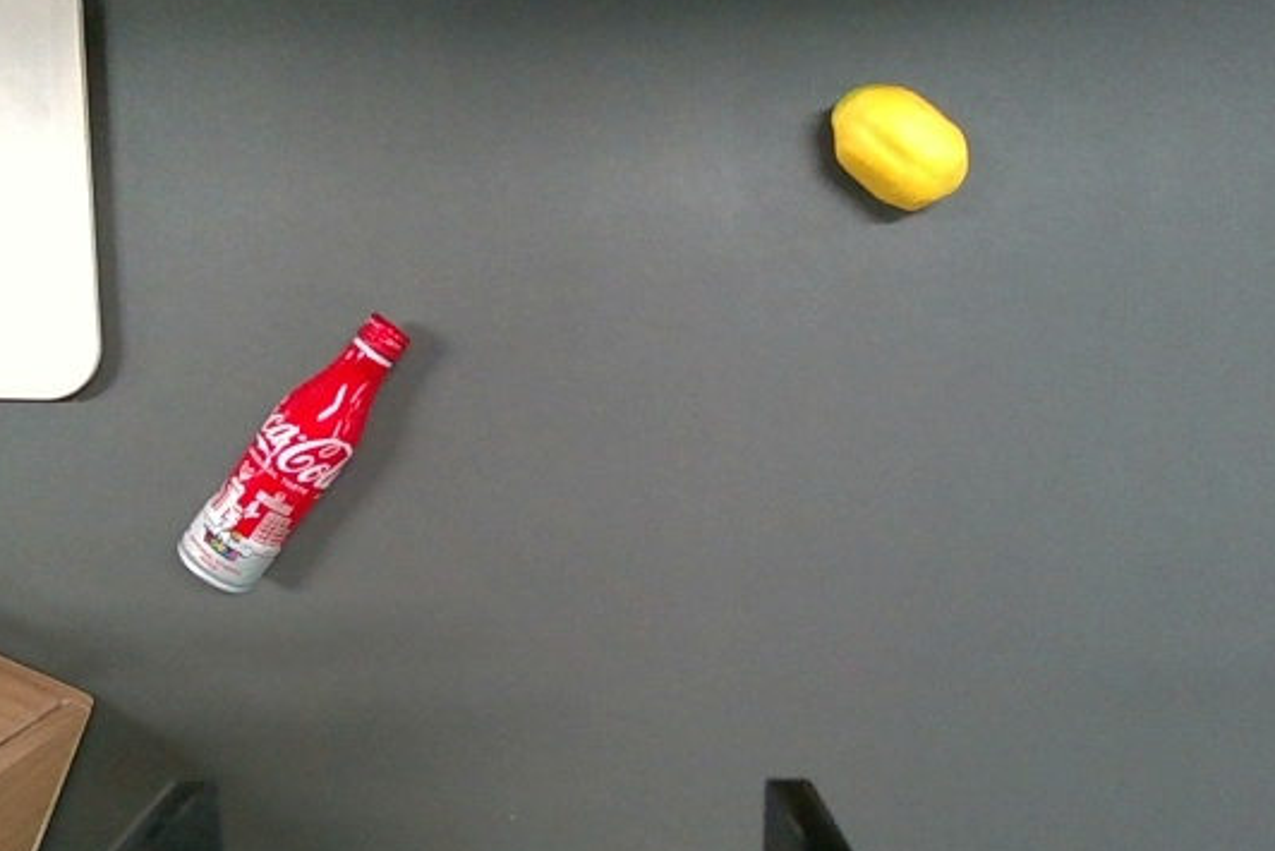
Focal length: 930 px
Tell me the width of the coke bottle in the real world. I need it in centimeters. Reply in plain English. From the image, the width of the coke bottle is estimated at 5.0 cm.
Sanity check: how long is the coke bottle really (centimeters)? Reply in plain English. The real-world length of the coke bottle comes to approximately 18.4 cm.
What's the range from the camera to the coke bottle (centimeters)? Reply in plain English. The distance between the lens and the coke bottle is 52.6 cm.
